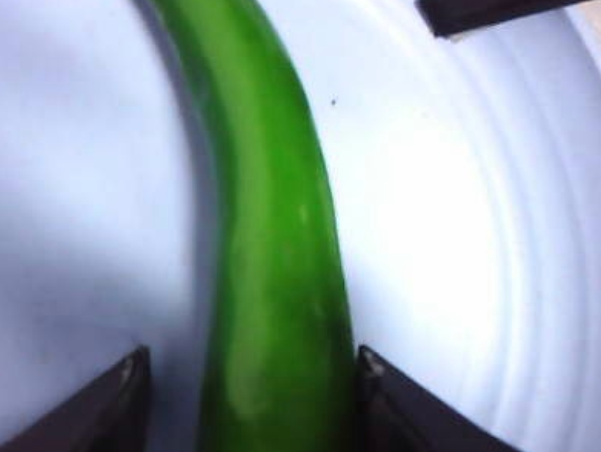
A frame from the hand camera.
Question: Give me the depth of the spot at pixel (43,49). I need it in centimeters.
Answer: 15.3cm.

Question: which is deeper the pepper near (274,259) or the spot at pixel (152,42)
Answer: The spot at pixel (152,42).

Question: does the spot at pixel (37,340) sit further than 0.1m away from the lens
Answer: Yes.

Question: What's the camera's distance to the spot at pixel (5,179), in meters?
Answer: 0.145m.

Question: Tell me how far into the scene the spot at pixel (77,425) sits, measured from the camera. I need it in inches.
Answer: 3.8in.

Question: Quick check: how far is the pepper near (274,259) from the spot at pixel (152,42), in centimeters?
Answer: 6.8cm.

